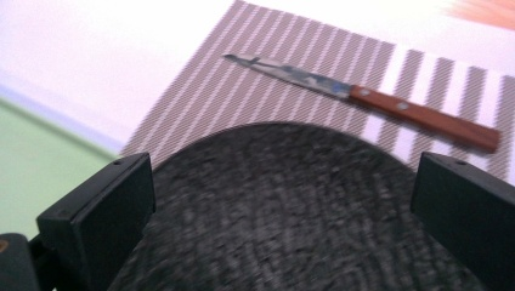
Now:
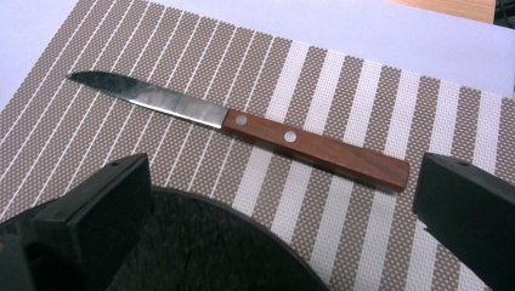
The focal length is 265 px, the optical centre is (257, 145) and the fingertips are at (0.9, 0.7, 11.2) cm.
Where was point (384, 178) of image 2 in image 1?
[479, 140]
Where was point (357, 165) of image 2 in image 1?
[458, 130]
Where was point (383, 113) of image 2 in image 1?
[473, 98]
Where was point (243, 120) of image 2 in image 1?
[366, 92]
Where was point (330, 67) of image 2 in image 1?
[428, 64]
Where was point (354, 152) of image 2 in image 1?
[454, 120]
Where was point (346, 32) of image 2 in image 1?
[440, 41]
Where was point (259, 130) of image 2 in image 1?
[378, 100]
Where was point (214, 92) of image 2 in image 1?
[336, 75]
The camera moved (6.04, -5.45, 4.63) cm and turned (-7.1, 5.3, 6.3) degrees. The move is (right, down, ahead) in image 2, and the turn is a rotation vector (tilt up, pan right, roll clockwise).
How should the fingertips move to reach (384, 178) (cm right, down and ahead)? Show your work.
Match in image 1: (479, 140)
Lens distortion: small
Without the rotation = (479, 140) rotated by (7.1, -5.3, -6.3) degrees = (440, 87)
Disparity in y = 87 - 178 = -91 px
Pixels from centre = 87 - 145 = -58 px
Depth = (focal length × move down - pixels from centre × move ahead) / disparity = (265 × (-5.45) - (-58) × 4.63) / (-91) = (-1444.25 - (-268.54)) / (-91) = -1175.71 / (-91) = 12.9 cm
Right of the camera = (x - centre x) × depth / focal length = (384 - 257) × 12.9 / 265 = 6.2 cm
Down from the camera = (y - centre y) × depth / focal length = (178 - 145) × 12.9 / 265 = 1.6 cm
Offset = (right, down, depth) - fingertips = (6.2, 1.6, 12.9) - (0.9, 0.7, 11.2) = (5.3, 0.9, 1.7) cm
Would the fingertips close on that exact spot? no
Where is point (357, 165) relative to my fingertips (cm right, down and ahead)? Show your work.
Match in image 1: (458, 130)
Lens distortion: small
Without the rotation = (458, 130) rotated by (7.1, -5.3, -6.3) degrees = (421, 79)
Disparity in y = 79 - 165 = -86 px
Pixels from centre = 79 - 145 = -66 px
Depth = (focal length × move down - pixels from centre × move ahead) / disparity = (265 × (-5.45) - (-66) × 4.63) / (-86) = (-1444.25 - (-305.58)) / (-86) = -1138.67 / (-86) = 13.2 cm
Right of the camera = (x - centre x) × depth / focal length = (357 - 257) × 13.2 / 265 = 5.0 cm
Down from the camera = (y - centre y) × depth / focal length = (165 - 145) × 13.2 / 265 = 1.0 cm
Offset = (right, down, depth) - fingertips = (5.0, 1.0, 13.2) - (0.9, 0.7, 11.2) = (4.1, 0.3, 2.0) cm
Would the fingertips close on that exact spot? no
